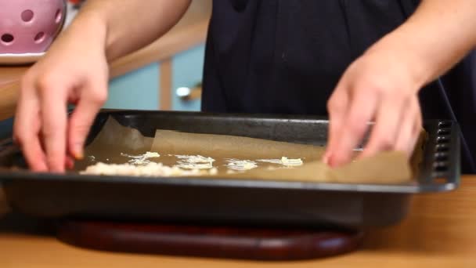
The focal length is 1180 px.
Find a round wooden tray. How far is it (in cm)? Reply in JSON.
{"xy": [207, 240], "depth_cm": 104.0}
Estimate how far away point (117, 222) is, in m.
1.07
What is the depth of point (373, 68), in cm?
105.2
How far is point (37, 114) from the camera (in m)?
1.15
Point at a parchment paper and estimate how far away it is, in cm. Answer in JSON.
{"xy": [246, 151], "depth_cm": 131.3}
